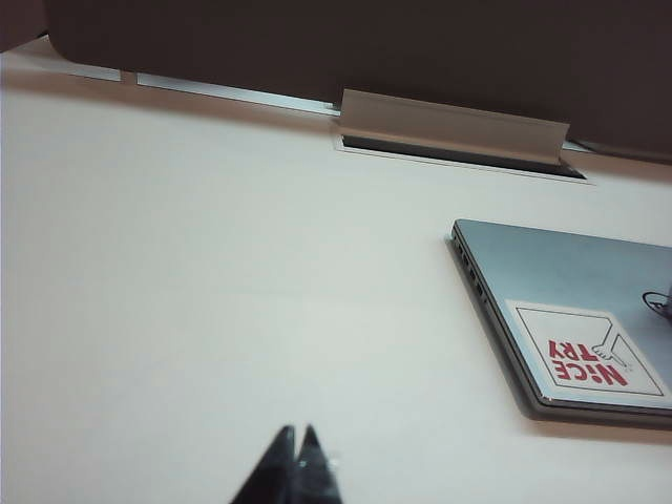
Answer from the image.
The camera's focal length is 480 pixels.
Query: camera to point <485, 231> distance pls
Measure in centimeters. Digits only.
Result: 46.4
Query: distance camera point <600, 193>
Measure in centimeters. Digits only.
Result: 67.8
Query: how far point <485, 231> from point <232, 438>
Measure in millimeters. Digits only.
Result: 312
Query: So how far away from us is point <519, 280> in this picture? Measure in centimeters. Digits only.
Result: 39.7
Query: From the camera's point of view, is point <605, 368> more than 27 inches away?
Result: nope
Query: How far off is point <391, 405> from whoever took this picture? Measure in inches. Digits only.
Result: 11.4
